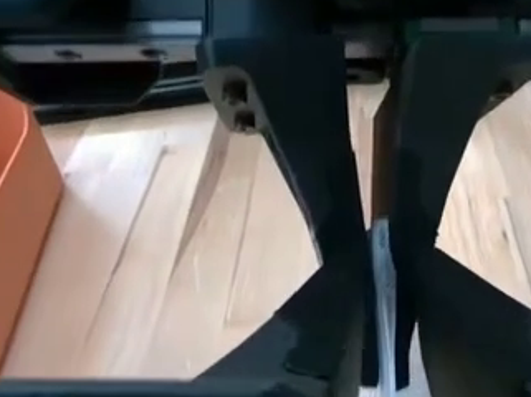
The gap between the jaw tips and the wrapper at 379,306 is about 1.0 cm.
